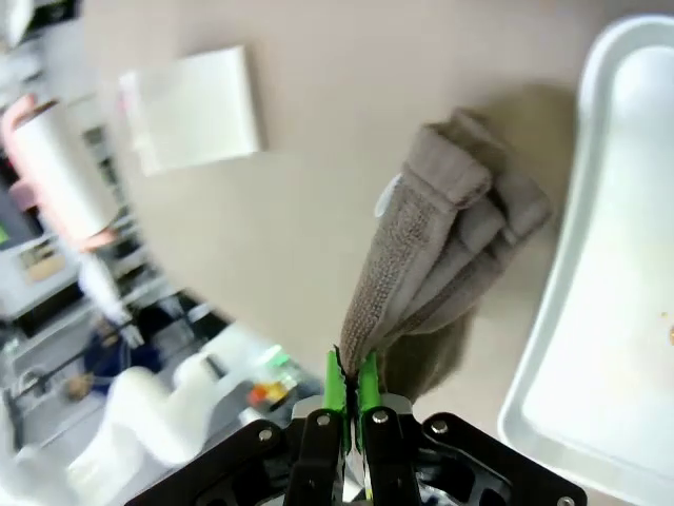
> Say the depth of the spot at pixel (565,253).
20.0 cm.
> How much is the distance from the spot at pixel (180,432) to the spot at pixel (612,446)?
65.5 cm.
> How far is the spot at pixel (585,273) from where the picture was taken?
21.7 cm.
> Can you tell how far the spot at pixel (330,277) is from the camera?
40.7 cm.
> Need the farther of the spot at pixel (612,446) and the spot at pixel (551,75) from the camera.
The spot at pixel (612,446).
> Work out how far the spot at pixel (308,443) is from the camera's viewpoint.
9.1 cm.
